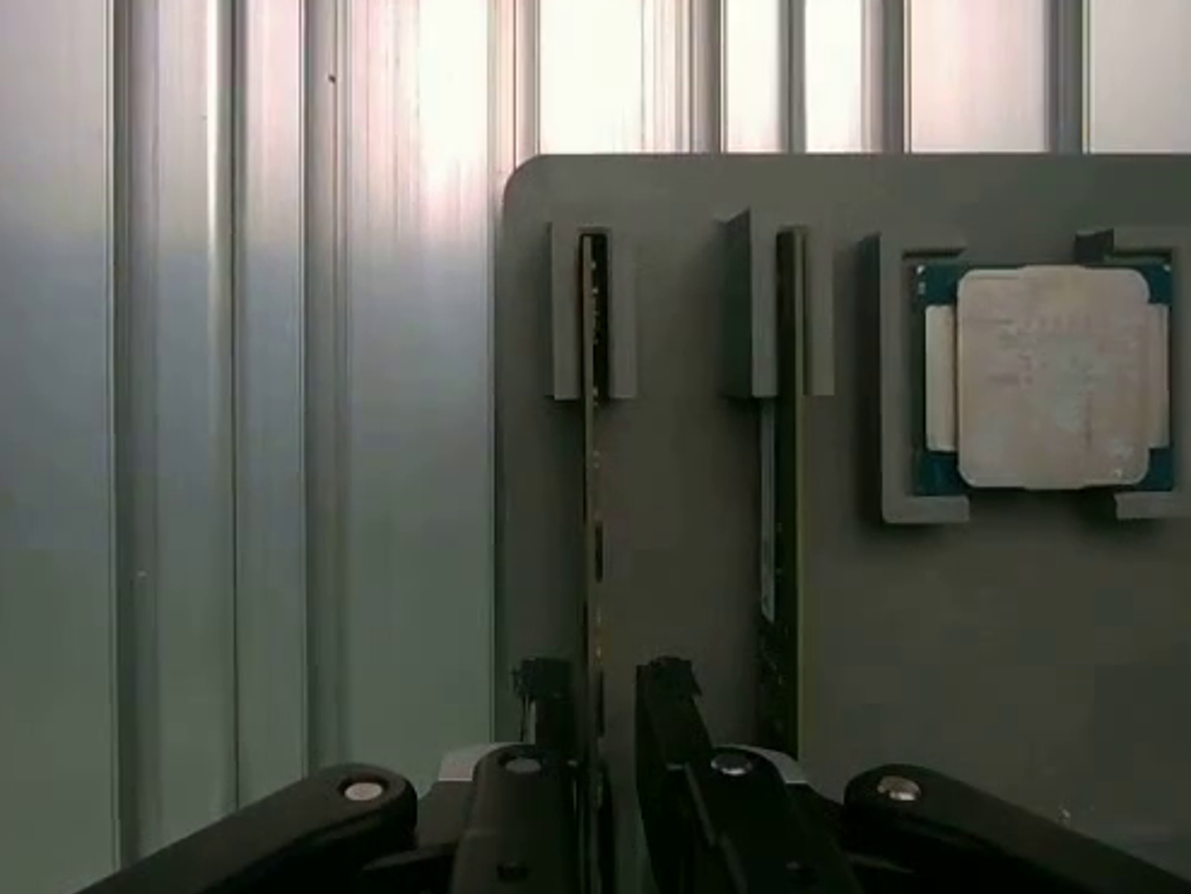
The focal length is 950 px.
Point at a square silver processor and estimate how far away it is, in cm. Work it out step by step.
Location: (1062, 345)
Edge pixels: (1060, 268), (1060, 487)
Apparent span = 487 - 268 = 219 px
Physical span ≈ 4.3 cm
Distance = focal length * physical span / apparent span = 950 * 4.3 / 219 = 18.7 cm
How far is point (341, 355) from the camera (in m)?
0.201
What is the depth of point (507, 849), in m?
0.087
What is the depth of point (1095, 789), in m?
0.198
